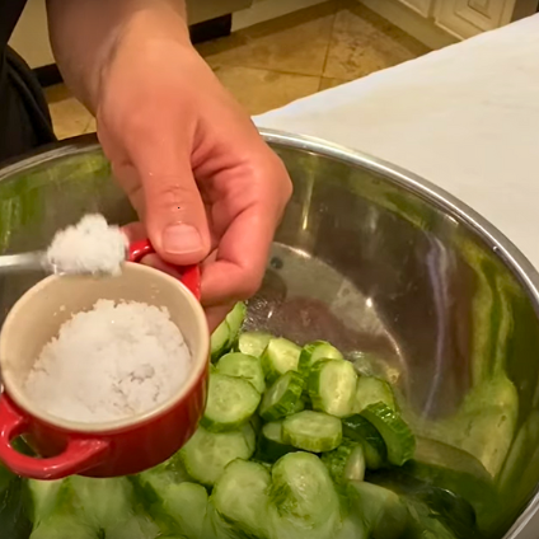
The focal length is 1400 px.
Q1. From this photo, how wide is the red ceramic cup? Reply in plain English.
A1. The real-world width of the red ceramic cup is close to 8.6 cm.

